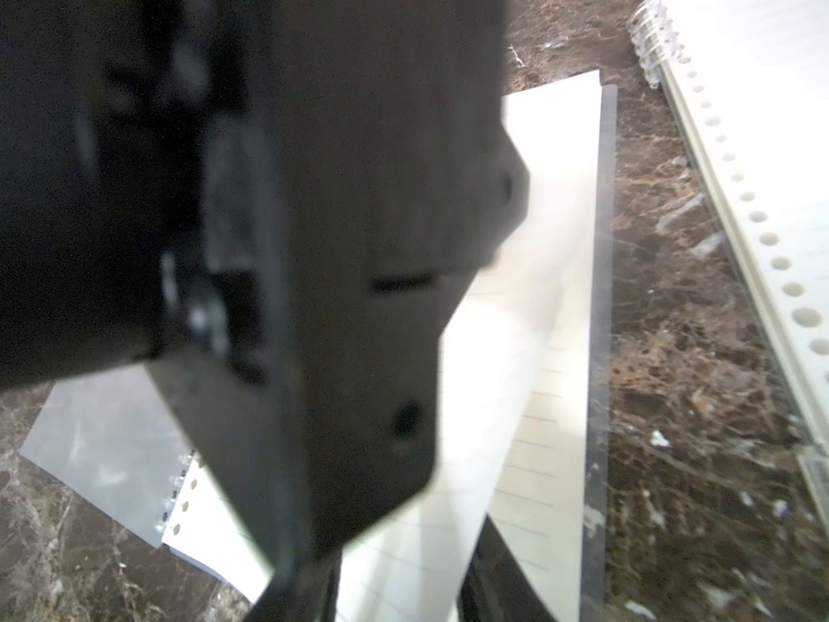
| gripper advance to level with the notebook located at (776, 74) | 112 millimeters |
| the notebook located at (776, 74) left-right offset relative to the gripper | right by 161 millimeters |
| Vertical TCP aim correction toward the notebook located at (776, 74) (wrist cam) | up |
